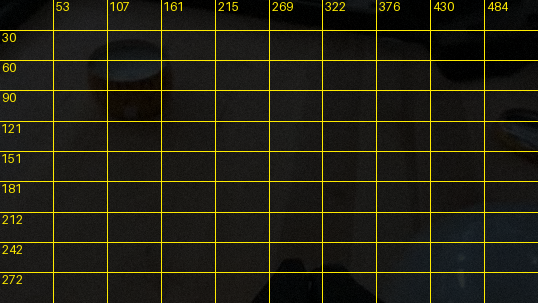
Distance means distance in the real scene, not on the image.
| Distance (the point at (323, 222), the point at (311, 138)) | 0.081 metres. |
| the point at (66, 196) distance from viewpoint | 0.295 metres. |
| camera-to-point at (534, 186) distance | 0.337 metres. |
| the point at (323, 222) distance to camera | 0.296 metres. |
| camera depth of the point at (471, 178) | 0.338 metres. |
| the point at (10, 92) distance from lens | 0.369 metres. |
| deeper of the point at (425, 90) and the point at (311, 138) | The point at (425, 90). |
